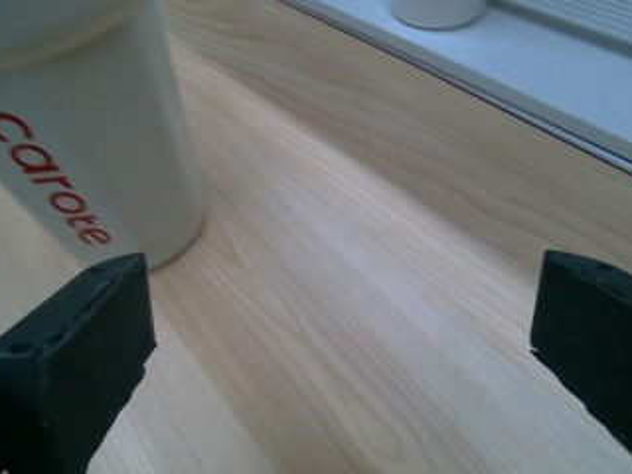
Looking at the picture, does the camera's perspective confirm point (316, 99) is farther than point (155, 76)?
Yes

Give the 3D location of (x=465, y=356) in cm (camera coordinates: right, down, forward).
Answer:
(5.8, 4.6, 16.7)

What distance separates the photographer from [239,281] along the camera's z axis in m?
0.190

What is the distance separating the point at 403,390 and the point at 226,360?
6.9 centimetres

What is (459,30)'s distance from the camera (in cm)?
27.9

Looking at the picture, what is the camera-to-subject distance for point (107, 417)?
0.071 metres

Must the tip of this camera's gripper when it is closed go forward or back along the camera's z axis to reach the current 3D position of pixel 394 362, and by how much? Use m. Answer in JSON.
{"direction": "forward", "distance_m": 0.054}

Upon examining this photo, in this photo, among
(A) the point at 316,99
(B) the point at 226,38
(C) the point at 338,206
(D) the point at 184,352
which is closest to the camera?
(D) the point at 184,352

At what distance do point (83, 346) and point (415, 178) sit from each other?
0.189 metres

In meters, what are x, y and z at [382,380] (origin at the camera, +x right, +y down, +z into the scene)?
(0.025, 0.054, 0.162)

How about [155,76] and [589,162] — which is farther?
[589,162]

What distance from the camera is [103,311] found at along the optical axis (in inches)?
2.71

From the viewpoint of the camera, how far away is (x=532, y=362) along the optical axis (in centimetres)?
16.5

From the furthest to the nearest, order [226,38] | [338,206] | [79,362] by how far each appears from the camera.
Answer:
[226,38], [338,206], [79,362]

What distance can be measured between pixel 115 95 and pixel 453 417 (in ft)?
0.515

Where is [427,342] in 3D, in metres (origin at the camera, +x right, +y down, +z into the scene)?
(0.044, 0.042, 0.171)

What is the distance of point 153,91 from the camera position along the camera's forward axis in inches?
5.61

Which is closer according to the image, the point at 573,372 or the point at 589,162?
the point at 573,372

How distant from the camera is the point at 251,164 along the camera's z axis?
9.24 inches

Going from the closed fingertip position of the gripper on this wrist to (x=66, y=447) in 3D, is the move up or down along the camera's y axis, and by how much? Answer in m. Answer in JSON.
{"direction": "down", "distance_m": 0.022}

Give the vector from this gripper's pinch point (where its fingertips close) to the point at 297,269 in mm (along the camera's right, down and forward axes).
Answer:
(-14, 6, 81)

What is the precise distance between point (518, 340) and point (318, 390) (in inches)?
3.19

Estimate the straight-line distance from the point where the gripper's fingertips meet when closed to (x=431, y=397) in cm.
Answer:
7.7

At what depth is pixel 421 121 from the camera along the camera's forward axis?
251mm

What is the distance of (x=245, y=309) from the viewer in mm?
182

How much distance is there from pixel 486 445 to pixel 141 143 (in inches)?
6.27

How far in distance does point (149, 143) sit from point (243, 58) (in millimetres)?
175
